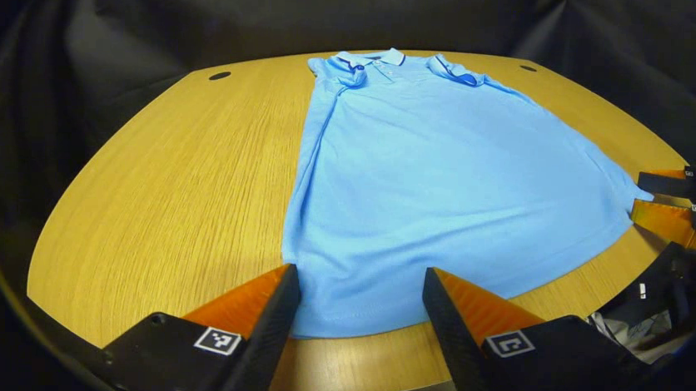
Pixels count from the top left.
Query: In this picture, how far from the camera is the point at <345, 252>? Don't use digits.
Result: seven inches
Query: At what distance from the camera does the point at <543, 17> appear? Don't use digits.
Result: twenty-one inches
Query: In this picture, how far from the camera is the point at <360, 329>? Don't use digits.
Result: five inches
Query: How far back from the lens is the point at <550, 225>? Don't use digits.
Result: seven inches
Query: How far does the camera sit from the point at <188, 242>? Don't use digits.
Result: seven inches
